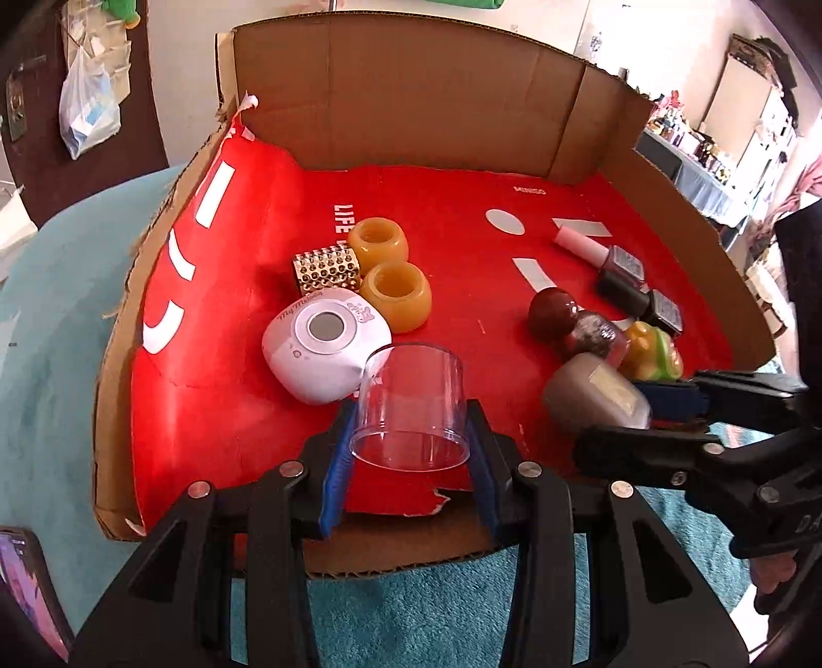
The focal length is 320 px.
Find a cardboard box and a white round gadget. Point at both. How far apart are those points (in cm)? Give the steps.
Cardboard box: pixel (352, 89), depth: about 18.3 cm
White round gadget: pixel (318, 344), depth: about 11.7 cm
Gap across the image: about 18.3 cm
Depth gap = 18.3 - 11.7 = 6.6 cm
Straight-line distance = sqrt(gap across the image^2 + depth gap^2) = sqrt(18.3^2 + 6.6^2) = 19.5 cm
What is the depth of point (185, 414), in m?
0.091
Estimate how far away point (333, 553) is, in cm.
7.1
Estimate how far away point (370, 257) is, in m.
0.160
